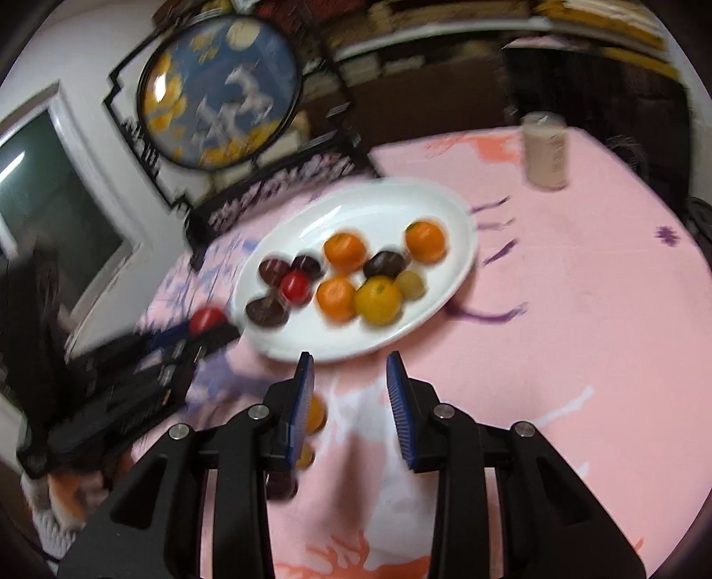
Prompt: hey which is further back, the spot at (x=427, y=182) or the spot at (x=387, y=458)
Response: spot at (x=427, y=182)

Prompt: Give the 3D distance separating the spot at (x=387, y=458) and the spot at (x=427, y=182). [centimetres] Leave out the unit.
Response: 35.7

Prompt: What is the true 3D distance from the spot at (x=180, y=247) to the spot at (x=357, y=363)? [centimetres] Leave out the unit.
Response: 137.9

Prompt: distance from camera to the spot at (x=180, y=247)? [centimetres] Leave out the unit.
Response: 121.5

